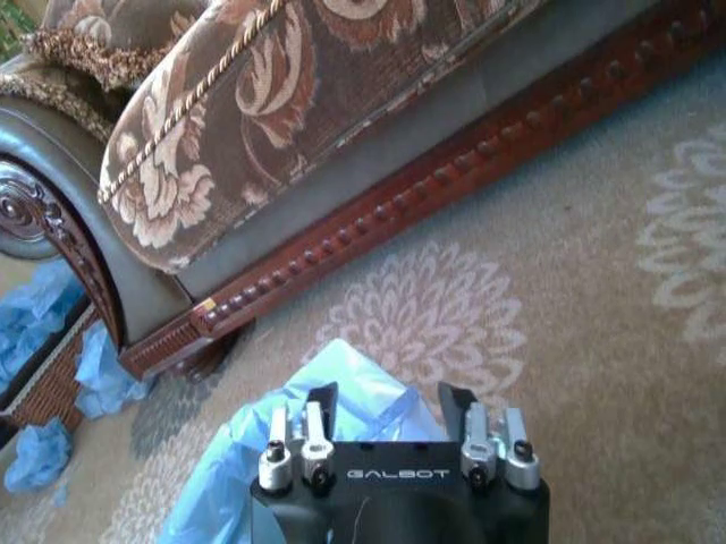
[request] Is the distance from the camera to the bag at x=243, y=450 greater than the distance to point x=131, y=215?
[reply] No
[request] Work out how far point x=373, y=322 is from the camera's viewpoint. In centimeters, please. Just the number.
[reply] 72.0
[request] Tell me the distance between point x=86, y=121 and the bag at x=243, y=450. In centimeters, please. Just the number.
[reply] 66.2
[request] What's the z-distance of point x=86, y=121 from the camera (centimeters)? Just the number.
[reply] 67.8
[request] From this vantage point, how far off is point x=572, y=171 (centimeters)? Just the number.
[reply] 64.9
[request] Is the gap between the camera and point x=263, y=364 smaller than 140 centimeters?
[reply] Yes
